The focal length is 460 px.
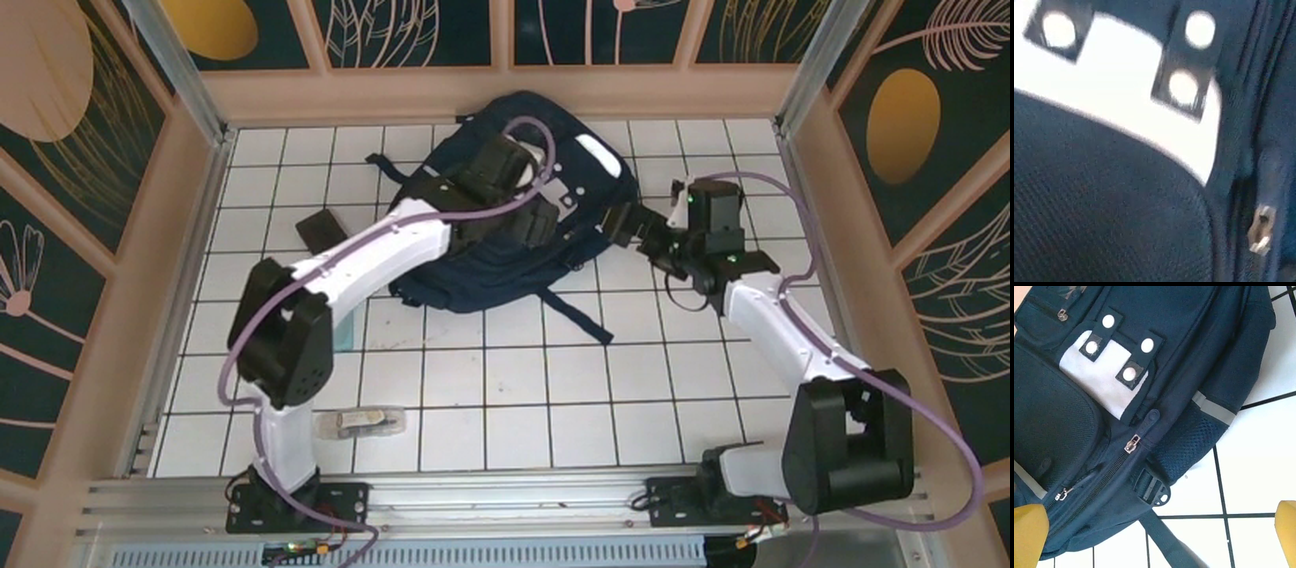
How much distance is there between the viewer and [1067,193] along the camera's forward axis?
14.8 centimetres

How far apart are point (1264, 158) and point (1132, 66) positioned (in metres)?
0.071

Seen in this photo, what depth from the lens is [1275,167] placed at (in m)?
0.211

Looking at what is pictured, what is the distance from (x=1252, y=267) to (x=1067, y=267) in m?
0.082

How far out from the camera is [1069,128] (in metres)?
0.160

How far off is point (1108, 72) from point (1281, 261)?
0.110m

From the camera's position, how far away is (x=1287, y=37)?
250mm

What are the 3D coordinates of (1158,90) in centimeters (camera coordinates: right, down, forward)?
(0.1, -2.1, 20.4)

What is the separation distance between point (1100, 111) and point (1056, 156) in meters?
0.038

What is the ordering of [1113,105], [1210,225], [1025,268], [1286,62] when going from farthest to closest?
1. [1286,62]
2. [1113,105]
3. [1210,225]
4. [1025,268]

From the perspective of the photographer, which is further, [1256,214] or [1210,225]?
[1256,214]

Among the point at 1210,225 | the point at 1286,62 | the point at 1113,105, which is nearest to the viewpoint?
the point at 1210,225

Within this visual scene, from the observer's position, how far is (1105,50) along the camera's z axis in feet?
0.664

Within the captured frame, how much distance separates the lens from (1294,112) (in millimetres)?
233

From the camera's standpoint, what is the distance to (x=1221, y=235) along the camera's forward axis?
0.163m

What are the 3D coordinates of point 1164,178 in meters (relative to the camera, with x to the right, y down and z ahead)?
(0.003, 0.014, 0.165)

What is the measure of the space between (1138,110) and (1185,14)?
0.202 ft

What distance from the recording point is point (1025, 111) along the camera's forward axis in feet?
0.519

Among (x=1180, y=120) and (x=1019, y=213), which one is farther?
(x=1180, y=120)

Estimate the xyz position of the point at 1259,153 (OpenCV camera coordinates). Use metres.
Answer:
(0.046, 0.006, 0.213)

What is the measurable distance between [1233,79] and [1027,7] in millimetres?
99

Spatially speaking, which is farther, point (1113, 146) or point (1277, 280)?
point (1277, 280)

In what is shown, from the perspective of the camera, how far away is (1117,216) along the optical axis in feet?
0.492
